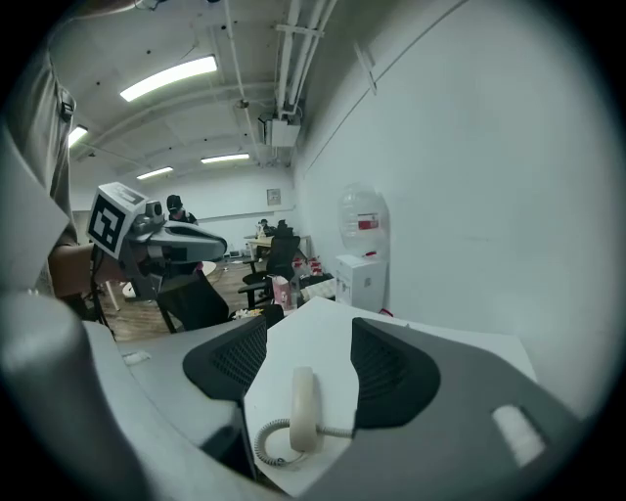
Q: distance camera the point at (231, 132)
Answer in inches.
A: Approximately 106 in
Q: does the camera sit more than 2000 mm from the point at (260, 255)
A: Yes
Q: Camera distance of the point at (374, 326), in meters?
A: Approximately 0.07 m
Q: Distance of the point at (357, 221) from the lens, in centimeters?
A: Approximately 91 cm
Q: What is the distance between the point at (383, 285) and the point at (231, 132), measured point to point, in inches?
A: Approximately 164 in
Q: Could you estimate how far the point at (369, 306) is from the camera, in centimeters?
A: Approximately 99 cm
